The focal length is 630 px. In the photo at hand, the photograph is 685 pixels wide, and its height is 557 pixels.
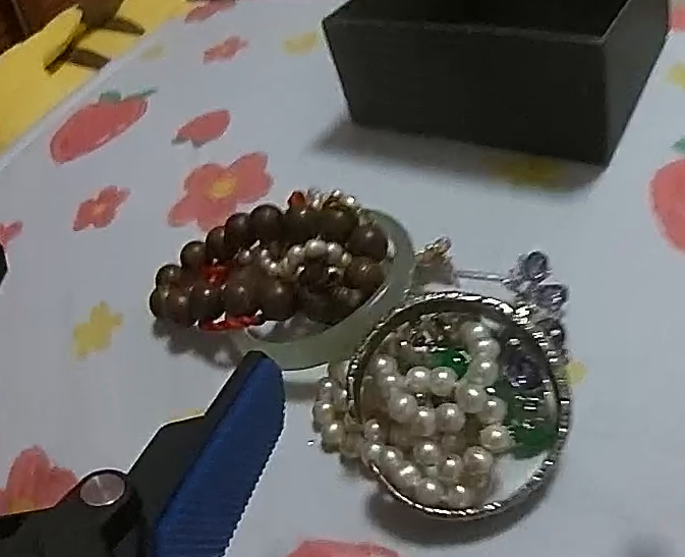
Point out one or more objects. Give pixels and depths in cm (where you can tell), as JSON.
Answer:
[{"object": "pale green bangle", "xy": [354, 338]}, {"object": "silver dish", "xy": [466, 409], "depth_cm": 15.0}]

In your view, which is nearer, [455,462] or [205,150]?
[455,462]

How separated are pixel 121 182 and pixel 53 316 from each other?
0.306ft

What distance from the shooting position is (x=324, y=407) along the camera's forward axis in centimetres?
18.6

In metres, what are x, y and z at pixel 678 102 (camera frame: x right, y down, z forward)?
(0.149, -0.078, 0.244)

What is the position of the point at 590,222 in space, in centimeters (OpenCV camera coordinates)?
(8.9, -1.9, 21.2)

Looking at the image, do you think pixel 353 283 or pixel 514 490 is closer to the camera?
pixel 514 490

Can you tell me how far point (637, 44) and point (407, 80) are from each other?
0.099 meters

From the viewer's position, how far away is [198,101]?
370 millimetres

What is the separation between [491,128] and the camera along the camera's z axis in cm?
24.8

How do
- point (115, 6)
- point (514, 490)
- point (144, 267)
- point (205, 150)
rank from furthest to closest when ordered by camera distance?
point (115, 6) > point (205, 150) > point (144, 267) > point (514, 490)

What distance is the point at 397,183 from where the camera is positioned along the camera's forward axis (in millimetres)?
258

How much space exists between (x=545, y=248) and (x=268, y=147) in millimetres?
156

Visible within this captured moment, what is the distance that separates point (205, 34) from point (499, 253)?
340 mm

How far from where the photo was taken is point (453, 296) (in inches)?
6.64

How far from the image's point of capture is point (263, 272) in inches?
8.63

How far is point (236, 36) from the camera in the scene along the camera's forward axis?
0.431 metres

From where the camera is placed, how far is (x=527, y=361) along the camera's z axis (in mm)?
157
